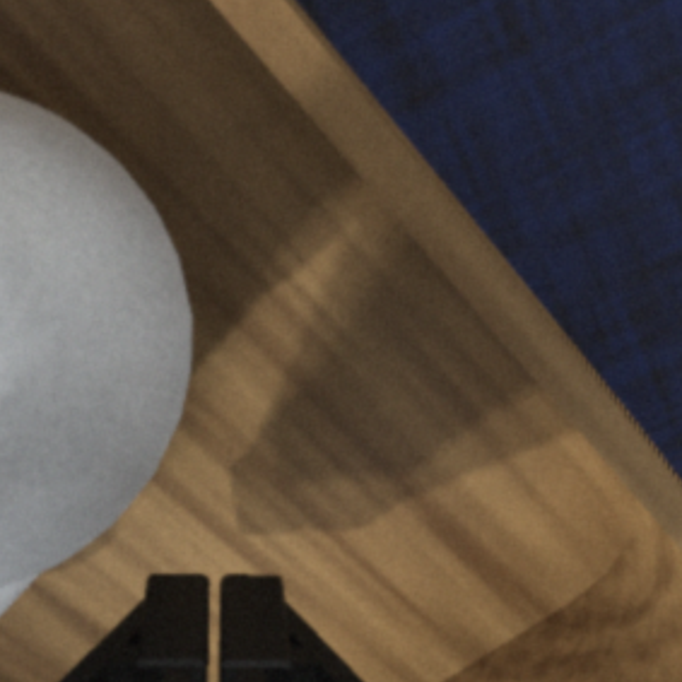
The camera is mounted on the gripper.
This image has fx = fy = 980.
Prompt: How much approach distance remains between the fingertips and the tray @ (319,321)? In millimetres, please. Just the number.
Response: 8

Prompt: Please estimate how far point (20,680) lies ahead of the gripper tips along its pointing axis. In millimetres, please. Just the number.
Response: 16

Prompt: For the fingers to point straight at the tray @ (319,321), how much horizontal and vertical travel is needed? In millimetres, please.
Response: right 12, then up 33

